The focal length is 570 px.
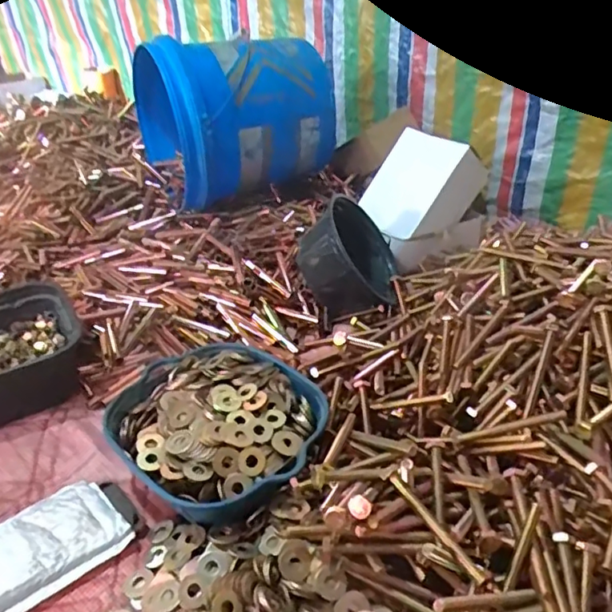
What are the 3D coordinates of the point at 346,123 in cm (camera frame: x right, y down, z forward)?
(8.8, -39.6, 124.4)

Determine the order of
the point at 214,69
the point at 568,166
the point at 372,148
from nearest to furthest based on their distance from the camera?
1. the point at 214,69
2. the point at 568,166
3. the point at 372,148

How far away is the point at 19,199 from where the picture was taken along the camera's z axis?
116.5 cm

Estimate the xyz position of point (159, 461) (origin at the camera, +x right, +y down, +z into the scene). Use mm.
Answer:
(-129, 136, 503)

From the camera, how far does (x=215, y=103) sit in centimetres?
83.2

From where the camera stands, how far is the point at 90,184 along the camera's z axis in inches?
41.41

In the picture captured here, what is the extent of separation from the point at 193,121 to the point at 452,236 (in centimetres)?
42.0

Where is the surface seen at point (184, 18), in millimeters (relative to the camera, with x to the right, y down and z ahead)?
(-305, -724, 1439)

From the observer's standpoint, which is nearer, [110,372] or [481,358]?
[481,358]

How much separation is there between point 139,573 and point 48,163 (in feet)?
3.19

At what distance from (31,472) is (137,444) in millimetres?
135

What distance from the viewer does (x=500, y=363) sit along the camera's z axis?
599 mm

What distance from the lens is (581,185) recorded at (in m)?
0.97

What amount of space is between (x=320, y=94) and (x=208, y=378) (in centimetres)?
55.6

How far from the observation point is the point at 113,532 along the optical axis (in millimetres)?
491

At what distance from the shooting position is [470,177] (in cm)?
86.0

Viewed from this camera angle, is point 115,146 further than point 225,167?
Yes

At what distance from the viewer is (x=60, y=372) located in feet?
2.27

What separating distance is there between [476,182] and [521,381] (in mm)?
394

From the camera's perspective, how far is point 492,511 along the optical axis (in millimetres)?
486

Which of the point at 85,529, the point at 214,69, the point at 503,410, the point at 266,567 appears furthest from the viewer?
the point at 214,69

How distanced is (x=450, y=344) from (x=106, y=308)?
18.02 inches
